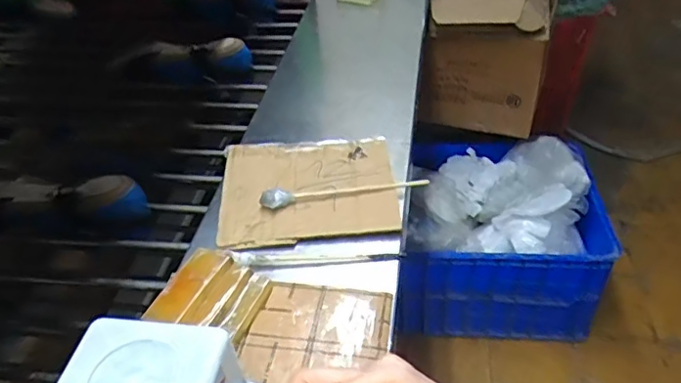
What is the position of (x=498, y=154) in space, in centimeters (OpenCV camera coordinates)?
(42.1, -9.8, 148.4)

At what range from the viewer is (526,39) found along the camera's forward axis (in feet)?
3.90

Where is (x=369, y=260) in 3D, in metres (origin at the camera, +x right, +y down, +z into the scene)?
(0.031, 0.073, 0.590)

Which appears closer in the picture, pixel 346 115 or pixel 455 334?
pixel 346 115

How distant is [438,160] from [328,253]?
101.4 cm

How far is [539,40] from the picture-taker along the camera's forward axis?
119.7 cm

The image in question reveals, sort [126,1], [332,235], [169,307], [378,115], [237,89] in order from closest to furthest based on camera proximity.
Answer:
[169,307] → [332,235] → [378,115] → [237,89] → [126,1]

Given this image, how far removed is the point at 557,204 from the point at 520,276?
193 millimetres

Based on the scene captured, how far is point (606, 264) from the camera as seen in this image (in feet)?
4.00

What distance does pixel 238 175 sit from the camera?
0.70m

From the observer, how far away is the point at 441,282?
51.42 inches

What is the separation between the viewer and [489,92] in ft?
4.37

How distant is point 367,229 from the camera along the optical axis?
0.62m

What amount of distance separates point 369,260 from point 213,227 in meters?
0.20

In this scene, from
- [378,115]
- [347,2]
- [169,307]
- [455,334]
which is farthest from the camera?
[455,334]

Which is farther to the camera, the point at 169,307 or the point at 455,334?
the point at 455,334

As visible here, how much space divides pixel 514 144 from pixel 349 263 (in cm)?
99.8

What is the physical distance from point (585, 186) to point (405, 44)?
627 mm

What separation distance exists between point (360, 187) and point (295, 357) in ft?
0.81

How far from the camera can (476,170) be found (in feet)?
4.66

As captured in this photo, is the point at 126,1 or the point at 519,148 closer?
the point at 126,1

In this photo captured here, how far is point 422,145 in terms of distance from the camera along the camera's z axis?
153.8 centimetres

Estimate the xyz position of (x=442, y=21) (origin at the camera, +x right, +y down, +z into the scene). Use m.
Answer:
(0.235, -0.392, 1.280)
